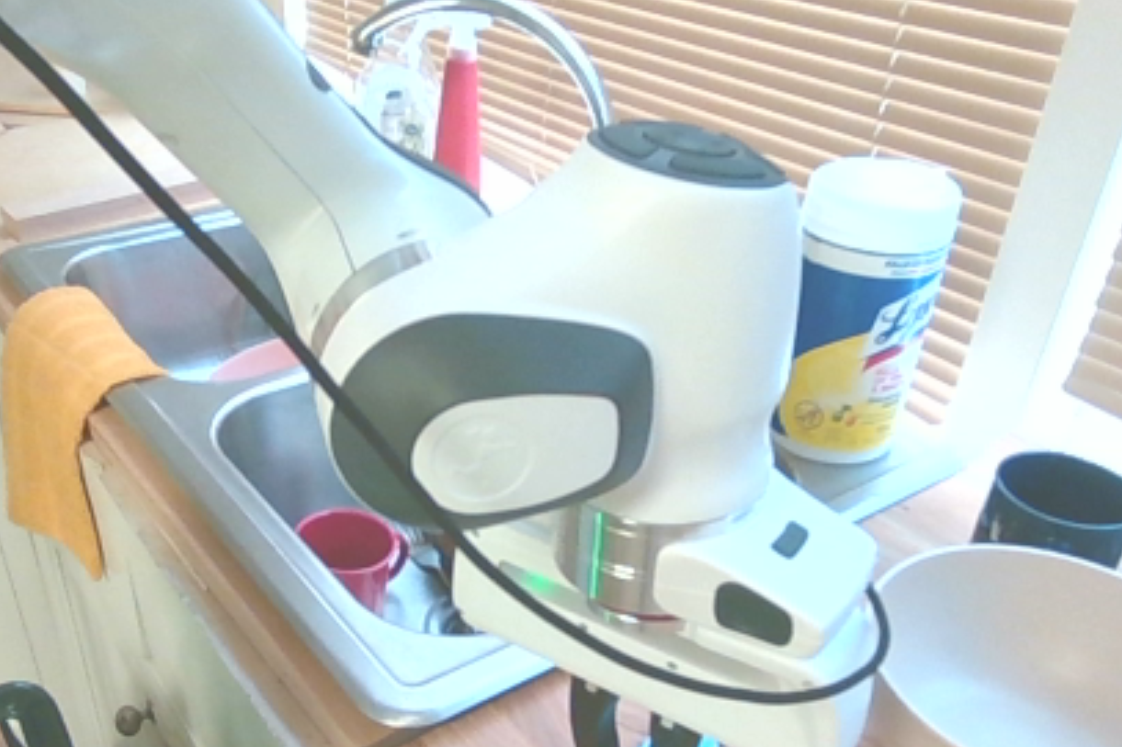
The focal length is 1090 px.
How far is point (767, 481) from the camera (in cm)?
42.5
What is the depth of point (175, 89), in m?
0.383
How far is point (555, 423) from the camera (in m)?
0.356
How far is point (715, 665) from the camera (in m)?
0.463
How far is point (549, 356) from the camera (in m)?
0.348
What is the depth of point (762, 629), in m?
0.415
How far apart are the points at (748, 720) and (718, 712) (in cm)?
1.4
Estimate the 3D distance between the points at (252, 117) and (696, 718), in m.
0.309
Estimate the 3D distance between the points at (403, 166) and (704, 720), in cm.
26.9
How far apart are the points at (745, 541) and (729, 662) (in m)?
0.063
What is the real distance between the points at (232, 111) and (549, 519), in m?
0.219
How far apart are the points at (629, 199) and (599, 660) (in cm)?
22.8
